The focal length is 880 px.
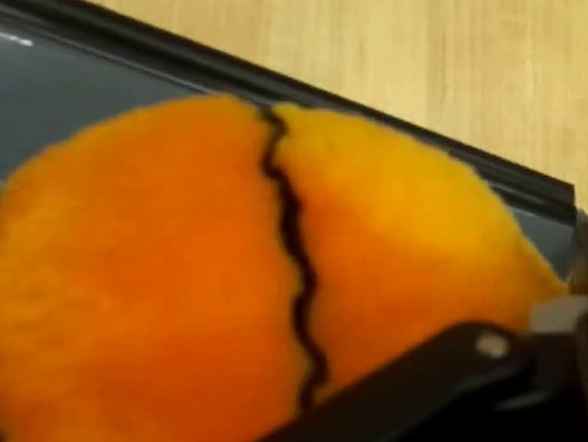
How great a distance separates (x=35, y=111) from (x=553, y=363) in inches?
6.35

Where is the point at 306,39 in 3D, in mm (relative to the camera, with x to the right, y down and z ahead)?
(4, -55, 269)

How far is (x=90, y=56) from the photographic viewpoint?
0.796ft

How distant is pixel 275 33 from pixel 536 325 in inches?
6.24

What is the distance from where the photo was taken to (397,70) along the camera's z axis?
0.27 m

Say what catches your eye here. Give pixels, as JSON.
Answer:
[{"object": "ball", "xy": [137, 272]}]

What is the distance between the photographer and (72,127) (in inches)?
9.42

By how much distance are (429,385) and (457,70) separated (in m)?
0.19

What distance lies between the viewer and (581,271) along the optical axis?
5.75 inches

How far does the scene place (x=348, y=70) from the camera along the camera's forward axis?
0.27 m

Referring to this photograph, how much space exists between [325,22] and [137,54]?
0.06 m

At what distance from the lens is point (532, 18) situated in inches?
11.34

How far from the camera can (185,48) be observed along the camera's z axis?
24.9 cm

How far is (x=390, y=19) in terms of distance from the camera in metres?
0.28

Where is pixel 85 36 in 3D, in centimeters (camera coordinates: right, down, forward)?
(-5.3, -4.8, 24.3)
